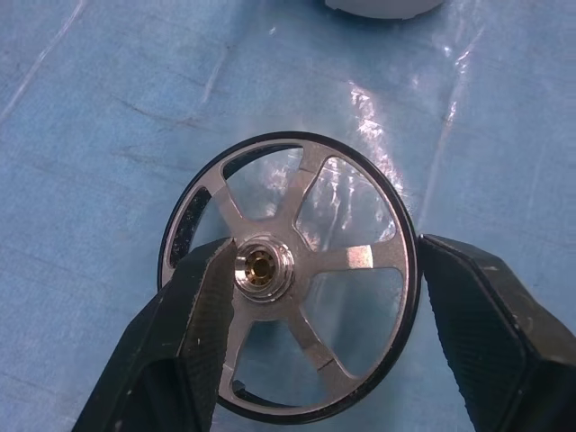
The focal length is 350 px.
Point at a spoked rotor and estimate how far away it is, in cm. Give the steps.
Pixel: (290, 274)
Edge pixels: (228, 148), (361, 397)
Span in pixels = √((361 - 228)² + (397 - 148)²) = 282 px
Real span ≈ 8.6 cm
Distance = focal length · real span / span in pixels = 350 · 8.6 / 282 = 10.7 cm
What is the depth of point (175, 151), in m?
0.15
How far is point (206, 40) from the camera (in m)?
0.16
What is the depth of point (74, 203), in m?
0.14
